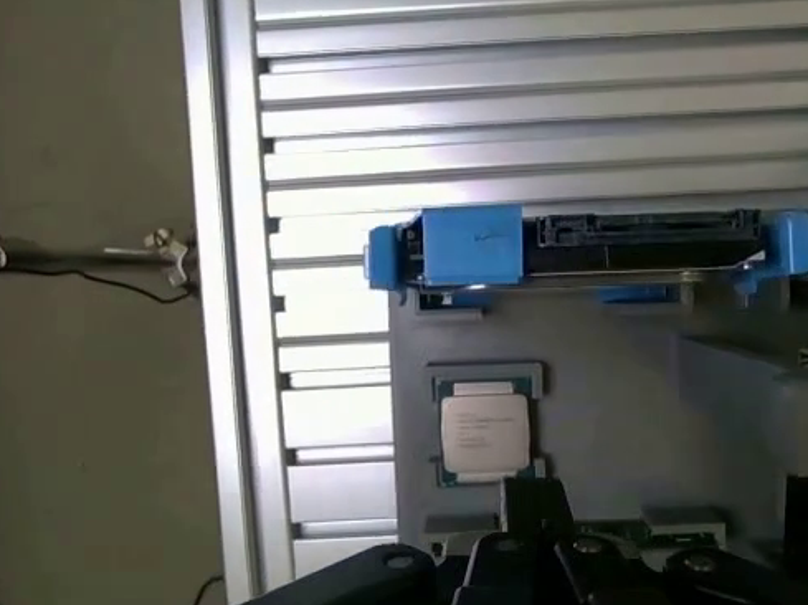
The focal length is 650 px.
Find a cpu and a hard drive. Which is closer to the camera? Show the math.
Cpu: pixel (484, 432), depth ≈ 31.0 cm
Hard drive: pixel (589, 242), depth ≈ 17.3 cm
Comparison: 17.3 < 31.0
Closer to the camera: hard drive
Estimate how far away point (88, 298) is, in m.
1.150
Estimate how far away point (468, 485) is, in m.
0.317
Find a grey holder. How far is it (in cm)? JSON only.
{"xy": [646, 407], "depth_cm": 32.3}
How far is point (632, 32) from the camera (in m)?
0.320
